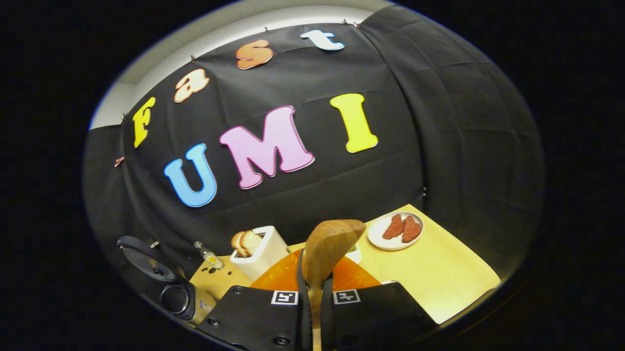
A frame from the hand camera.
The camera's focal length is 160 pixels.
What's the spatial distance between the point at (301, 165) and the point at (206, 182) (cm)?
47.4 cm

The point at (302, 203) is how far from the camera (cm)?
70.3 cm

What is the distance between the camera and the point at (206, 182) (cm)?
63.6 cm

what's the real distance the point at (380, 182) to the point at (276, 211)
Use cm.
52.8 cm

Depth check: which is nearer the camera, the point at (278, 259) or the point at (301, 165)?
the point at (278, 259)

